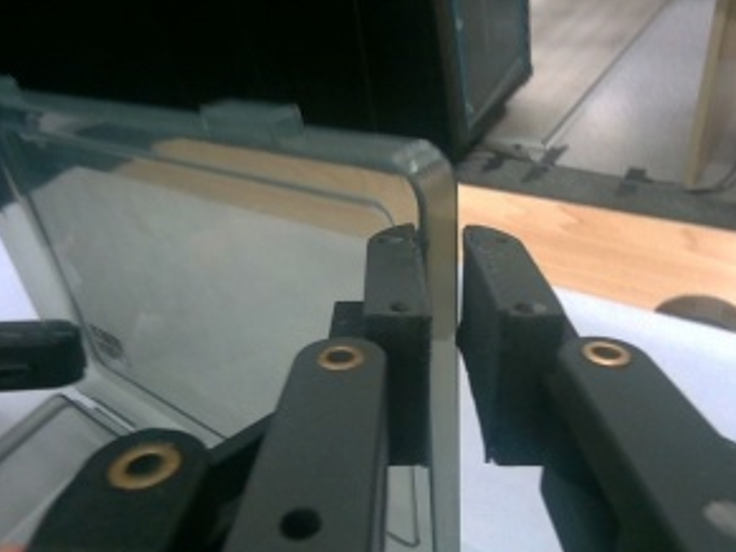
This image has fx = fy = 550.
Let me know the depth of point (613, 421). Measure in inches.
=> That's 2.3 inches.
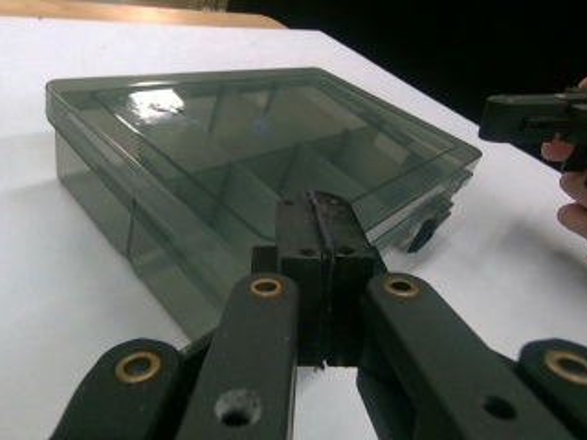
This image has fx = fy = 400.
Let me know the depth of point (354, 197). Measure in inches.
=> That's 7.6 inches.
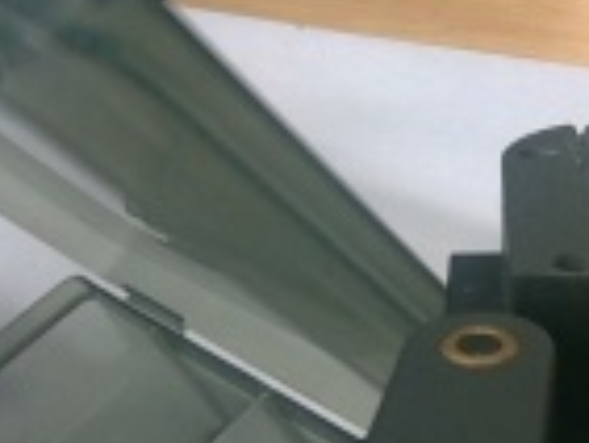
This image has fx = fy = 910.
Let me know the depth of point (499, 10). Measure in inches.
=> That's 17.5 inches.
